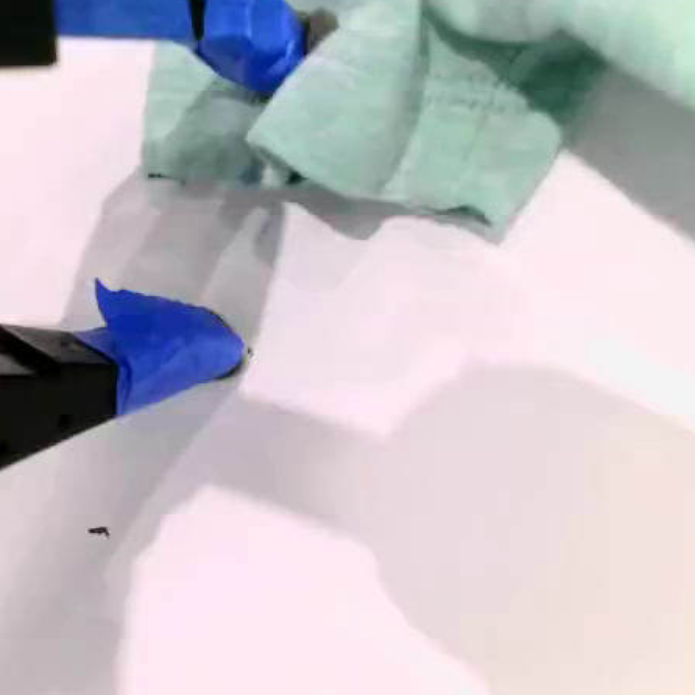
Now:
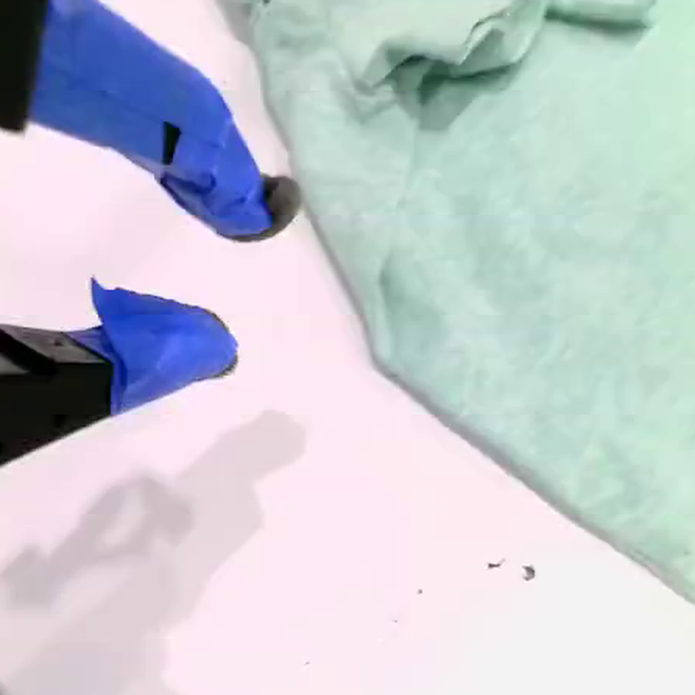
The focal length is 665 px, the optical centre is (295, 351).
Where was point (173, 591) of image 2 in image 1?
out of view
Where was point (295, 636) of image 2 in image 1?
out of view
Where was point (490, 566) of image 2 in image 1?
out of view
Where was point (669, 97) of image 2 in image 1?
out of view
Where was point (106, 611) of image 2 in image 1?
out of view
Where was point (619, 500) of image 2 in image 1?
out of view
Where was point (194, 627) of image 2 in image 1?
out of view
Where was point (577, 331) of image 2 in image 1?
out of view
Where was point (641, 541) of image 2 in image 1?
out of view
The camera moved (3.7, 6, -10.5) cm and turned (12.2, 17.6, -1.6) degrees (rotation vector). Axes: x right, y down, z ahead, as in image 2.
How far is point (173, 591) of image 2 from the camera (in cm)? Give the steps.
Match in image 1: out of view, so can't triangulate
Depth ≈ 17.3 cm
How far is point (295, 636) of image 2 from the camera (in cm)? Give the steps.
Match in image 1: out of view, so can't triangulate
Depth ≈ 16.0 cm
